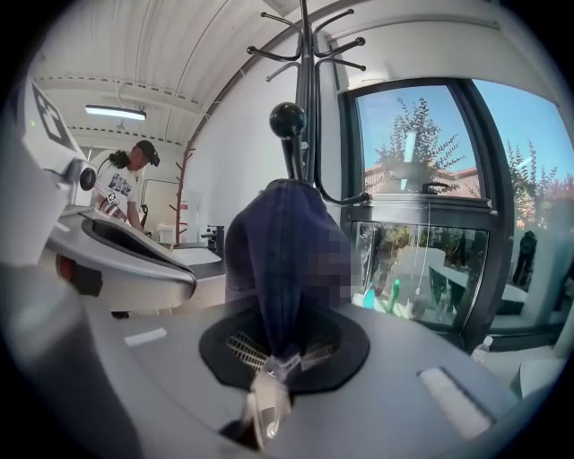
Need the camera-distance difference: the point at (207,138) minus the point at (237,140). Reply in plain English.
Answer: I'd say 54.6 centimetres.
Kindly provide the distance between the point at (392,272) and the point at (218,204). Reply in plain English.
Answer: They're about 126.2 centimetres apart.
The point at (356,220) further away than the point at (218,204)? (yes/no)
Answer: No
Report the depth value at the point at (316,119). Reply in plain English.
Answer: Close to 17.9 centimetres.
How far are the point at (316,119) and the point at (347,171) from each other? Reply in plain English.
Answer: Close to 49.7 centimetres.
